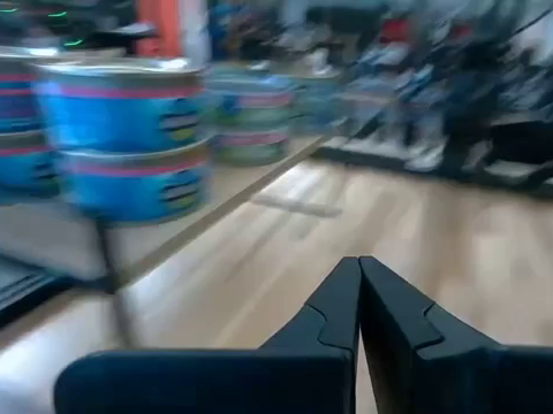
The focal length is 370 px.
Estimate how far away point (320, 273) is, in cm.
43.0
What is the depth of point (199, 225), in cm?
22.7
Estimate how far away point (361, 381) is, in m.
0.30
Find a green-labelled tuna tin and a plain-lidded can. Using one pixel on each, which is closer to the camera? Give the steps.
Green-labelled tuna tin: pixel (244, 147), depth ≈ 30.8 cm
Plain-lidded can: pixel (121, 104), depth ≈ 18.1 cm
Depths: 18.1 < 30.8
Answer: plain-lidded can
